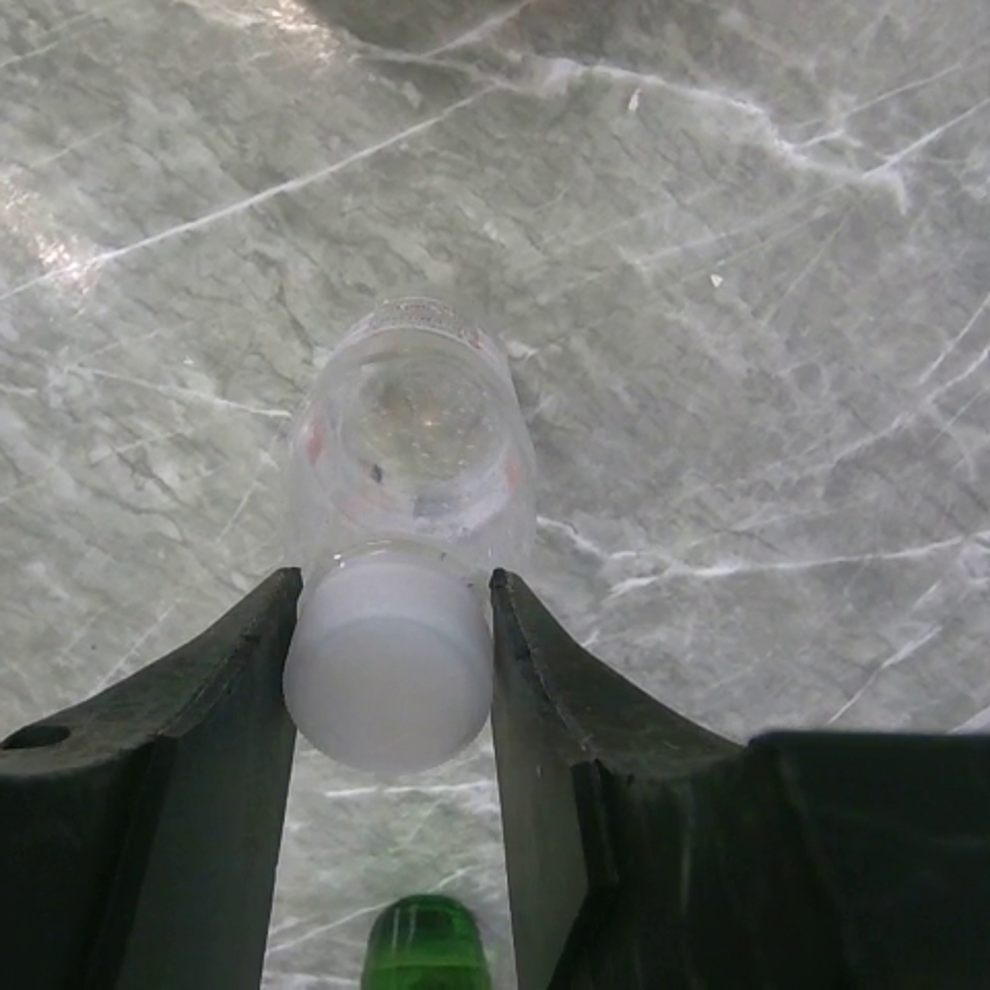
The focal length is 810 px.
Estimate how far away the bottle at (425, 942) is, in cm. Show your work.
True span ≈ 5.7 cm
Edge pixels: (370, 942), (479, 942)
Span in the image = 479 - 370 = 109 px
Distance = focal length × true span / span in the image = 810 × 5.7 / 109 = 42.4 cm
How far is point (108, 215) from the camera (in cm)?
31.5
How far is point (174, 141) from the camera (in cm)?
30.7
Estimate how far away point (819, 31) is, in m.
0.30
